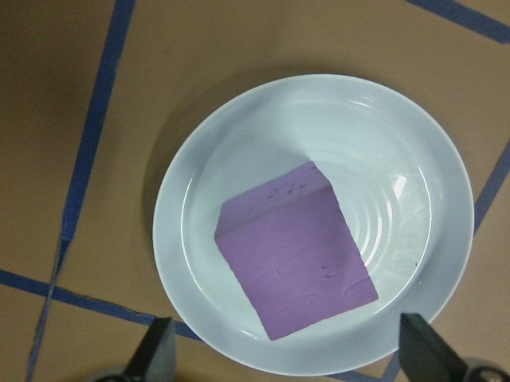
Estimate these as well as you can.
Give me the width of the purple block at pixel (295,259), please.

5.9 centimetres

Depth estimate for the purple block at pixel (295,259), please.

17.9 centimetres

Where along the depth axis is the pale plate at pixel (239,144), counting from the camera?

22.0 centimetres

